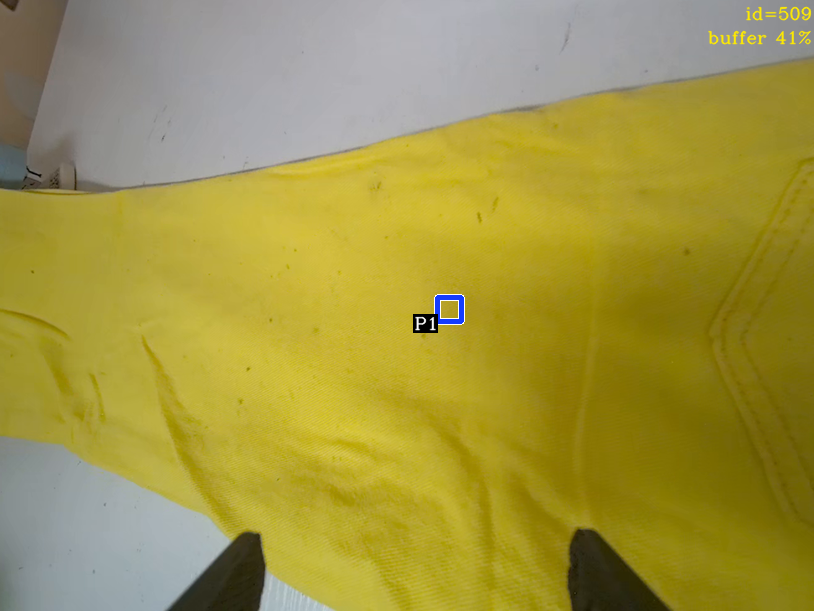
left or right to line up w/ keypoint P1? right
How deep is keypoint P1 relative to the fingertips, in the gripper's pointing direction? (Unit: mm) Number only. 123
